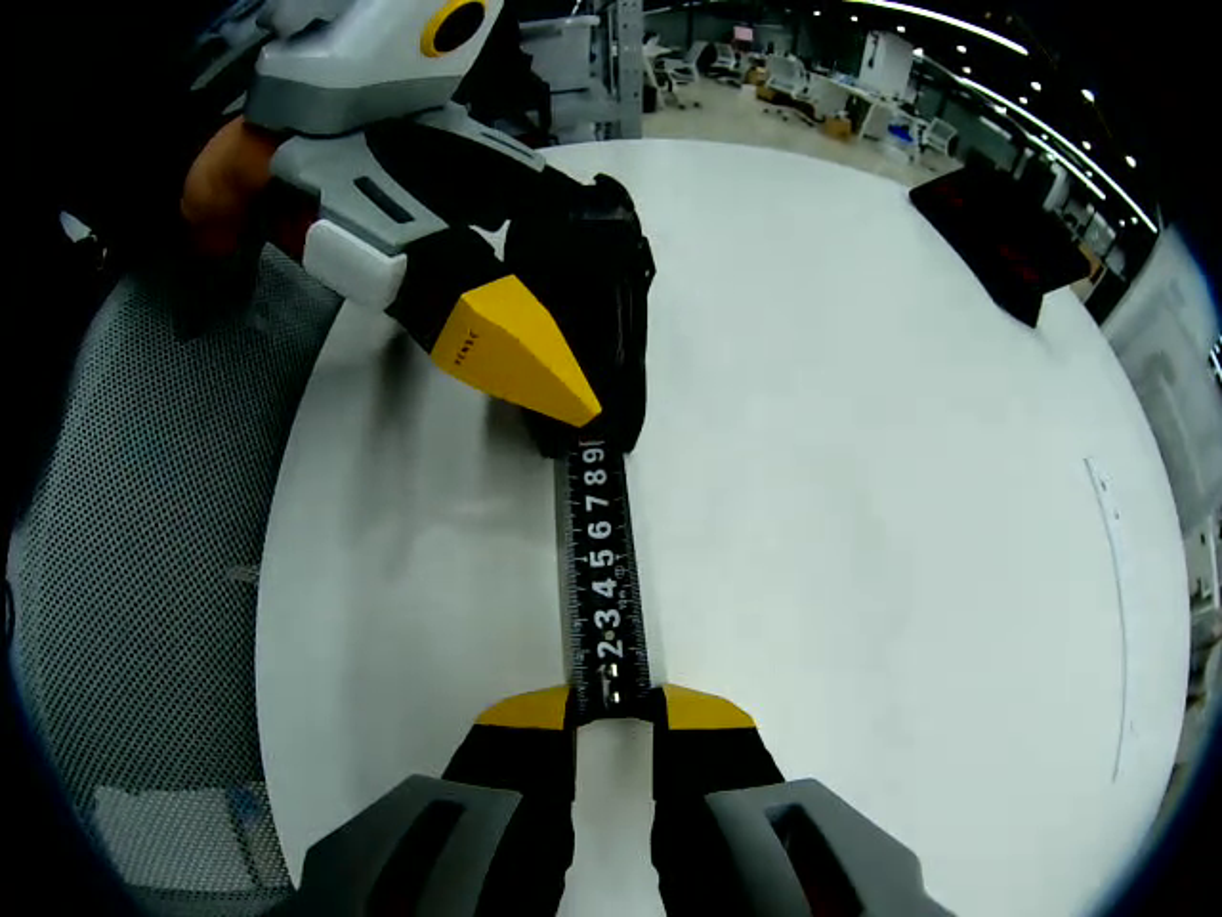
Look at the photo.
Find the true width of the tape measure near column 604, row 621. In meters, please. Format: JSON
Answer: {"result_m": 0.022}
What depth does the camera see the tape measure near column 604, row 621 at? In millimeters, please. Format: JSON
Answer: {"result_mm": 114}
